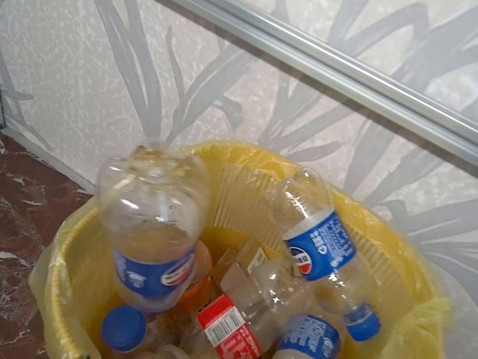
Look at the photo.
Q: Is the blue-capped bottle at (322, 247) less than 3 cm in width?
A: No
Q: Right or left? Which way must the blue-capped bottle be moved for it to appear horizontally centred in the photo?
A: Left
